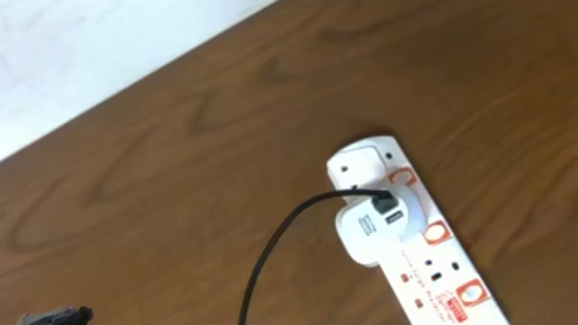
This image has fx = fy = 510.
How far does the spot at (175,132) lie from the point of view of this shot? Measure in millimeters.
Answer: Looks like 551 millimeters.
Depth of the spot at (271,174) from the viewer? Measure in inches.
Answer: It's about 19.6 inches away.
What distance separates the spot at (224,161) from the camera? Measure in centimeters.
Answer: It's roughly 51.9 centimeters from the lens.
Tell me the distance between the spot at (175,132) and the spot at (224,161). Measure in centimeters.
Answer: 7.1 centimeters
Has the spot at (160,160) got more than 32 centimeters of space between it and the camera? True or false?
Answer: true
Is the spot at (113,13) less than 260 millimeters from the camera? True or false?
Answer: false
